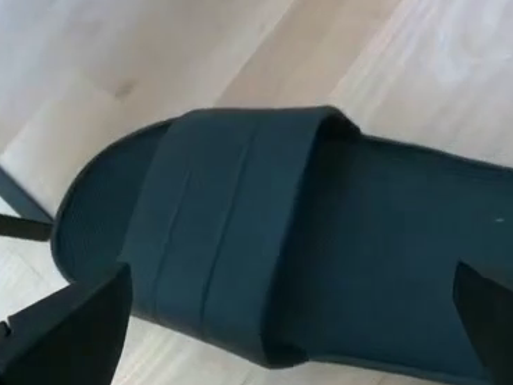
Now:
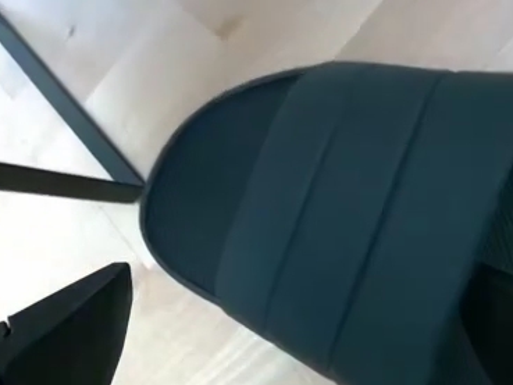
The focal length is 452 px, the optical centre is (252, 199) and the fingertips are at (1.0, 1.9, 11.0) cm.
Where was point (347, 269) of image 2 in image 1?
[208, 251]
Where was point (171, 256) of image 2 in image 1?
[79, 272]
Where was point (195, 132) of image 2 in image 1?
[96, 171]
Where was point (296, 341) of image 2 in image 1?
[176, 312]
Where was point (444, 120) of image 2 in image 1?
[264, 142]
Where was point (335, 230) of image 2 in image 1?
[199, 225]
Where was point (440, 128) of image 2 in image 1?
[262, 148]
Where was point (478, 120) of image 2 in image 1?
[286, 139]
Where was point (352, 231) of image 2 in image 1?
[210, 225]
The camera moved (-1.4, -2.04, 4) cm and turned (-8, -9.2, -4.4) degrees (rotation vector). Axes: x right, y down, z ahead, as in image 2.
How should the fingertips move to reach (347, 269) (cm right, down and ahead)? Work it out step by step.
Same point in image 1: (208, 251)
Lens distortion: small
With the camera's turn undone = (208, 251) rotated by (8, 9.2, 4.4) degrees = (279, 187)
Shift in y = 187 - 269 = -82 px
Pixels from centre = 187 - 199 = -12 px
Depth = (focal length · move down - pixels from centre · move ahead) / shift = (452 · (-2.04) - (-12) · 4) / (-82) = (-922.08 - (-48)) / (-82) = -874.08 / (-82) = 10.7 cm
Right of the camera = (x - centre x) · depth / focal length = (347 - 252) · 10.7 / 452 = 2.2 cm
Down from the camera = (y - centre y) · depth / focal length = (269 - 199) · 10.7 / 452 = 1.7 cm
From the fingertips = (right, down, depth) - fingertips = (2.2, 1.7, 10.7) - (1.0, 1.9, 11.0) = (1.2, -0.2, -0.3) cm
Is that point where the fingertips would close? yes
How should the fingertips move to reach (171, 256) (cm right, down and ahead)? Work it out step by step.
Same point in image 1: (79, 272)
Lens distortion: small
With the camera's turn undone = (79, 272) rotated by (8, 9.2, 4.4) degrees = (157, 196)
Shift in y = 196 - 256 = -60 px
Pixels from centre = 196 - 199 = -3 px
Depth = (focal length · move down - pixels from centre · move ahead) / shift = (452 · (-2.04) - (-3) · 4) / (-60) = (-922.08 - (-12)) / (-60) = -910.08 / (-60) = 15.2 cm
Right of the camera = (x - centre x) · depth / focal length = (171 - 252) · 15.2 / 452 = -2.7 cm
Down from the camera = (y - centre y) · depth / focal length = (256 - 199) · 15.2 / 452 = 1.9 cm
From the fingertips = (right, down, depth) - fingertips = (-2.7, 1.9, 15.2) - (1.0, 1.9, 11.0) = (-3.7, 0.0, 4.2) cm
Is that point where the fingertips would close? no
